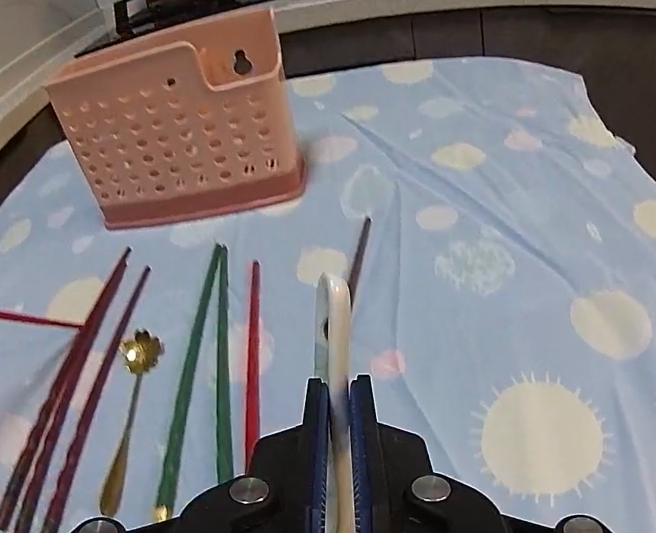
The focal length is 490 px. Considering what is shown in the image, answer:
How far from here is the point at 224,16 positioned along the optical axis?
0.34 m

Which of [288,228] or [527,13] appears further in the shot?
[527,13]

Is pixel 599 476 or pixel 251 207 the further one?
pixel 251 207

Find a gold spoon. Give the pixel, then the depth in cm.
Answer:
[133,415], 25.7 cm

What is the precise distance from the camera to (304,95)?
0.53 m

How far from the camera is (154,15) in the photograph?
0.91m

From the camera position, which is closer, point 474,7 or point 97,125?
point 97,125

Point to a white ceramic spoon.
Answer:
[334, 344]

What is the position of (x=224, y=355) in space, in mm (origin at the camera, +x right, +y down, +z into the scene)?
(-60, 51, 277)

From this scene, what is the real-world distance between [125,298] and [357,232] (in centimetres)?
17.4

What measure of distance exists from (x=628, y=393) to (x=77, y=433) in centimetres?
30.7

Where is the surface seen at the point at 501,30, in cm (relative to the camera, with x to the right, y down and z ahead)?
(29.2, -40.2, 72.4)

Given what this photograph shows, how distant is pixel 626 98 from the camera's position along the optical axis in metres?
0.79

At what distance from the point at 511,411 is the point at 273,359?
0.13 metres

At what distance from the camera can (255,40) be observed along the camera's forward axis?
353mm

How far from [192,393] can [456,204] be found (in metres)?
0.22

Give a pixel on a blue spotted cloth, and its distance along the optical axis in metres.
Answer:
[575, 312], 0.255 metres

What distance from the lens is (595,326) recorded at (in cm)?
24.4

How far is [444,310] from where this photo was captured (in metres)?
0.28

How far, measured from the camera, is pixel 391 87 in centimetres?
51.3
